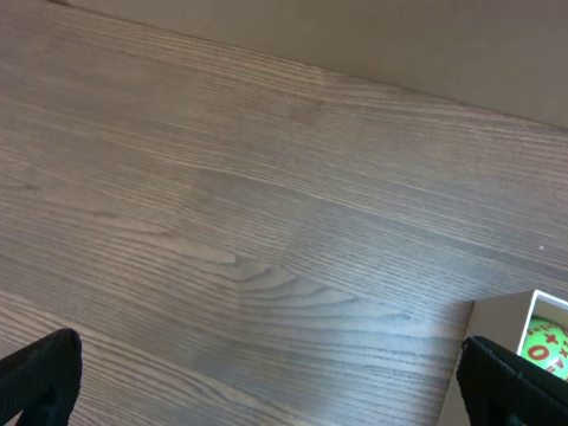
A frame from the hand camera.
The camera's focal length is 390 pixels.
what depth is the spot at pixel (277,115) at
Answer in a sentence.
The z-distance from the camera to the spot at pixel (277,115) is 46.2 cm.
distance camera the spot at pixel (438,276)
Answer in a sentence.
In camera coordinates, the spot at pixel (438,276) has a depth of 39.8 cm.
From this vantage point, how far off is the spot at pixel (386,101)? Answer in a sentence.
Measured from the camera, the spot at pixel (386,101) is 46.1 cm away.
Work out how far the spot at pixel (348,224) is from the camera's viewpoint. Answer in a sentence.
The spot at pixel (348,224) sits 41.8 cm from the camera.
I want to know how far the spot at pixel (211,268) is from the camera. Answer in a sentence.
The spot at pixel (211,268) sits 40.9 cm from the camera.
